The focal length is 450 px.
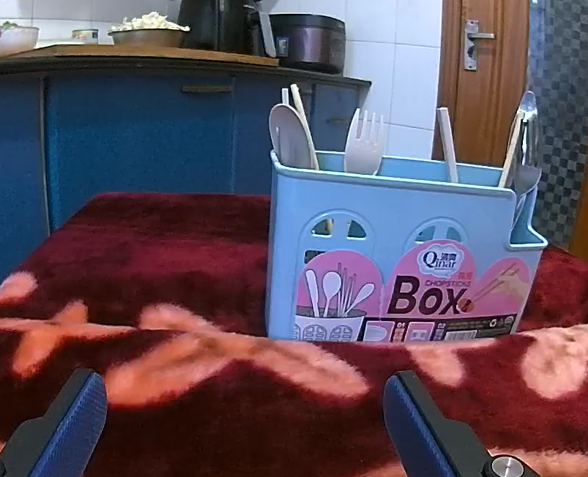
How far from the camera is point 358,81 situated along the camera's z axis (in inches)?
58.68

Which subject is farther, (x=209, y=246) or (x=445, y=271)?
(x=209, y=246)

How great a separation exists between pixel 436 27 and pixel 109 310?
4.935 feet

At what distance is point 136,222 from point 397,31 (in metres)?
1.368

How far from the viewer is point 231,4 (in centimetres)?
114.2

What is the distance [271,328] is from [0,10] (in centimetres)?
108.5

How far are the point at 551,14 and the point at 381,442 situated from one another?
1.564m

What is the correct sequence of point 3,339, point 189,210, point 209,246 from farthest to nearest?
point 189,210, point 209,246, point 3,339

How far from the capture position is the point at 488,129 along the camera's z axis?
1.425 meters

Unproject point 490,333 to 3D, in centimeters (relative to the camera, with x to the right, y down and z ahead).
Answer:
(14.1, 6.6, 29.6)

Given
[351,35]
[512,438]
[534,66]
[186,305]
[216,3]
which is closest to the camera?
[512,438]

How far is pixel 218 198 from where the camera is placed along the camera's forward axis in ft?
1.840

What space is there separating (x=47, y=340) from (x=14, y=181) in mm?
423

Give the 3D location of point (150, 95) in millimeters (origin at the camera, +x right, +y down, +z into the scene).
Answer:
(-249, -255, 743)

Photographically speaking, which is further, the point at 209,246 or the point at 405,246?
the point at 209,246

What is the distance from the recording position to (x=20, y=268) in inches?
12.59

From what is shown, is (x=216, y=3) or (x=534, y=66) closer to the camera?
(x=216, y=3)

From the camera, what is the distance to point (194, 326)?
0.995ft

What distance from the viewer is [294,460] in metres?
0.176

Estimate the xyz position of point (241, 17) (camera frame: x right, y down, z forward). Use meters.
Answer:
(-0.137, -0.631, 1.172)

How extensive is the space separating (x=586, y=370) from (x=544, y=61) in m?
1.388

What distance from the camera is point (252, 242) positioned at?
1.371 feet

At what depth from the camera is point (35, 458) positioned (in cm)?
6.9
